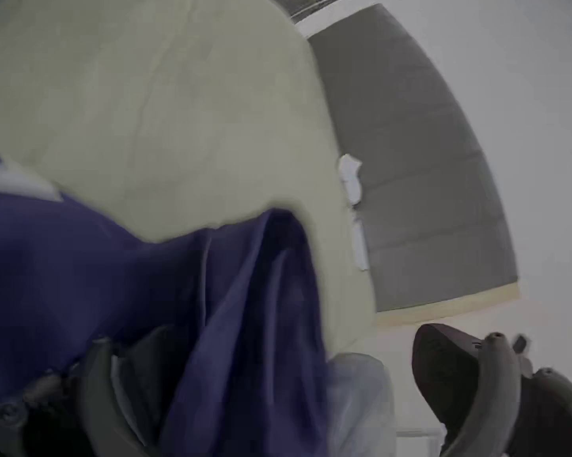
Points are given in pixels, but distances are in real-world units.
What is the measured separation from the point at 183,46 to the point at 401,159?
518 millimetres

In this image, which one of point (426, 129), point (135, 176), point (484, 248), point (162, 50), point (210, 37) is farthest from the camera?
point (426, 129)

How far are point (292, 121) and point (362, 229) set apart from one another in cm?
31.6

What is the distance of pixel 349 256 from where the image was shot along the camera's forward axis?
46.5 cm

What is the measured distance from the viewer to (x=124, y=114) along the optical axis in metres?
0.148

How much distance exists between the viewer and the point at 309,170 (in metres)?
0.412

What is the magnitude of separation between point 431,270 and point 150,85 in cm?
58.6

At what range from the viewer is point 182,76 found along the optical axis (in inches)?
8.03

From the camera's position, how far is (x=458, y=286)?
39.3 cm

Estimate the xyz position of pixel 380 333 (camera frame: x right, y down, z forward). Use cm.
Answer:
(23.3, 26.5, 49.3)

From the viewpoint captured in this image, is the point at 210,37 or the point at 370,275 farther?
the point at 370,275

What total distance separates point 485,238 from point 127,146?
2.028 feet

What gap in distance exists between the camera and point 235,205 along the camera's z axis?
24.1 cm

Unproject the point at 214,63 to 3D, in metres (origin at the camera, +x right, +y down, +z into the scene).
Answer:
(-0.104, -0.231, 0.253)

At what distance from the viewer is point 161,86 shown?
7.15 inches

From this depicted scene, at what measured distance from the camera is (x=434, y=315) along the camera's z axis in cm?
42.3

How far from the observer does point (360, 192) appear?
1.846 ft

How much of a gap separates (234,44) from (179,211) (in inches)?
12.84

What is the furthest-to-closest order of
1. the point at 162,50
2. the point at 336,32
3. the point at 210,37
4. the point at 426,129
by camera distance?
the point at 336,32 > the point at 426,129 > the point at 210,37 > the point at 162,50

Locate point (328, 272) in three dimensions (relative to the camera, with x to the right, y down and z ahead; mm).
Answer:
(73, 77, 377)

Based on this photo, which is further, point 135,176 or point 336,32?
point 336,32

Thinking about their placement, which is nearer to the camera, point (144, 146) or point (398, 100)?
point (144, 146)

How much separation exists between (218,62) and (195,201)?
222mm
